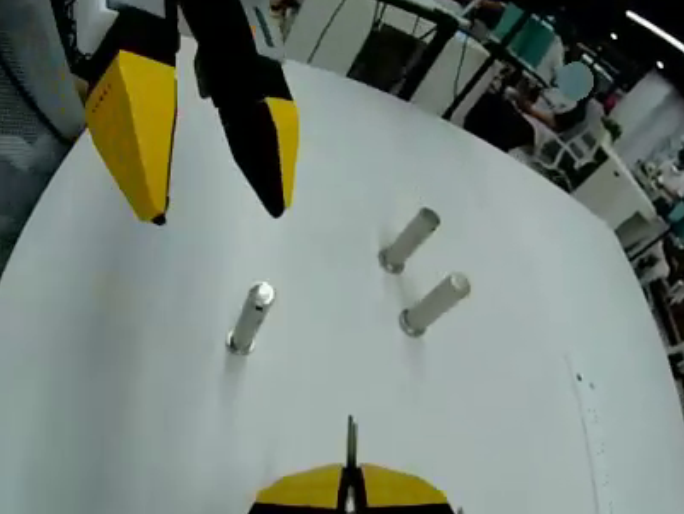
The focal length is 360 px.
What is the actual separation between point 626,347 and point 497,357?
0.416 meters

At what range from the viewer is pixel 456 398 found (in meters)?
0.270

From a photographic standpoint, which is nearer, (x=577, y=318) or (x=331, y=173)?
(x=331, y=173)

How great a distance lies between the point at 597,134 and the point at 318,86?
350.4 cm

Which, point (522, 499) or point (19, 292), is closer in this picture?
point (19, 292)

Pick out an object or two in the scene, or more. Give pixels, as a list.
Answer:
- cotter pin [348, 443]

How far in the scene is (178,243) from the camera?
9.73 inches

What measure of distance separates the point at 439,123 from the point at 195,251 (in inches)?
19.99

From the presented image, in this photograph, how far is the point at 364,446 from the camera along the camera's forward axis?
214 mm

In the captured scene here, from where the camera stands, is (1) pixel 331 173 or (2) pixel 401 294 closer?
(2) pixel 401 294

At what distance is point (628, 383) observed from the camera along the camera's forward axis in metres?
0.436

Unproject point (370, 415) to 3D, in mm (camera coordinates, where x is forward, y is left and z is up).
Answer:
(230, -20, -108)

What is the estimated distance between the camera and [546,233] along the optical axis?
0.555 metres

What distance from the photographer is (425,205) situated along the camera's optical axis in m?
0.413

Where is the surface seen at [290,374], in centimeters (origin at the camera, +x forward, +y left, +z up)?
(22.4, 3.3, -7.6)

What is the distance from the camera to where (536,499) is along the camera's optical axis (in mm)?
240

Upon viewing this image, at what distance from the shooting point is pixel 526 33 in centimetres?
140.6

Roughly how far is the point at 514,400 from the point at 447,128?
1.576 feet
